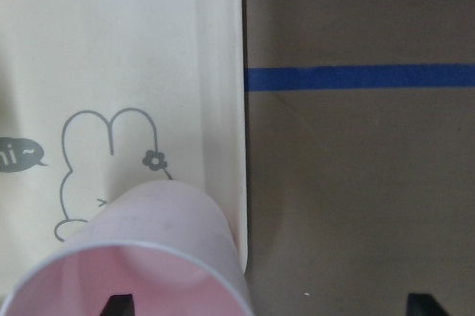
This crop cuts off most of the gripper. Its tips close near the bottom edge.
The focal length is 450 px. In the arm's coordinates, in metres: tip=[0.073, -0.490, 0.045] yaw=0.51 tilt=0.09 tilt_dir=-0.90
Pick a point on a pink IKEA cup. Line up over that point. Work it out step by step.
Pink IKEA cup: at (159, 246)
Spot straight below the gripper: (265, 240)
Offset right in the image ≈ -0.034 m
Offset up in the image ≈ 0.035 m
Image right, in the arm's axes = (cos(yaw), sin(yaw)) = (cos(0.51), sin(0.51)) = (0.873, 0.488)
Image up, in the arm's axes = (-sin(yaw), cos(yaw)) = (-0.488, 0.873)
Move = offset right × image right + offset up × image up = -0.034 × (0.873, 0.488) + 0.035 × (-0.488, 0.873) = (-0.047, 0.014) m
Target = tip + move = (0.073, -0.490) + (-0.047, 0.014) = (0.026, -0.476) m
Length of the move = √((-0.047)² + 0.014²) = 0.049 m
Already lined up (within 0.02 m)? 0.049 ≥ 0.02, so no
